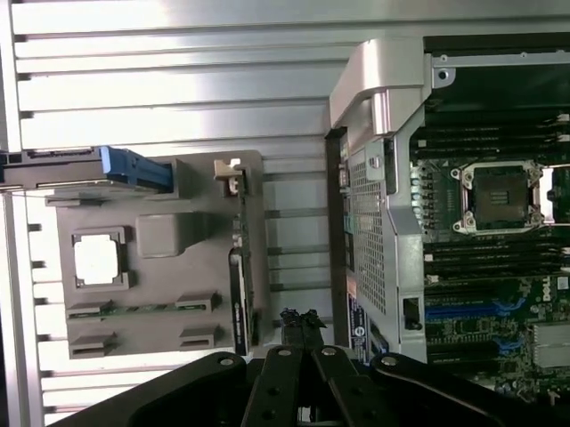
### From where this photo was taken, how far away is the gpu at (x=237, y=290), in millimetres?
299

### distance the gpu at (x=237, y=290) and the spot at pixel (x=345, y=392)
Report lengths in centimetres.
22.3

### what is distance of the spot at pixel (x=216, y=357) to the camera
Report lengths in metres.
0.103

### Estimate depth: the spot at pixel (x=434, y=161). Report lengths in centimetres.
36.0

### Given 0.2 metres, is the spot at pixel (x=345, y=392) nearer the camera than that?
Yes.

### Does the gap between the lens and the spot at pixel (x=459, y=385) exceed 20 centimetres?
No.

